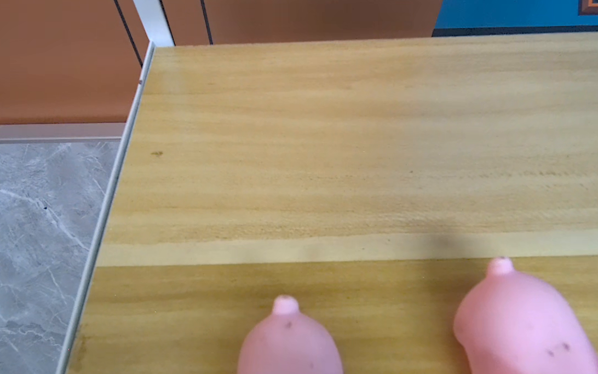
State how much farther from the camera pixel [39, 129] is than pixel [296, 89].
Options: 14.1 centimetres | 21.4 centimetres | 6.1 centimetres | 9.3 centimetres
21.4 centimetres

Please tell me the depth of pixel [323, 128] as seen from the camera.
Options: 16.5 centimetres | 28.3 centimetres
16.5 centimetres

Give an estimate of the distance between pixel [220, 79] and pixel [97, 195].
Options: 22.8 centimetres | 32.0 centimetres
22.8 centimetres

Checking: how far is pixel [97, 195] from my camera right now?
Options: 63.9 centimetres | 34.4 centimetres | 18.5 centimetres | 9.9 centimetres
34.4 centimetres

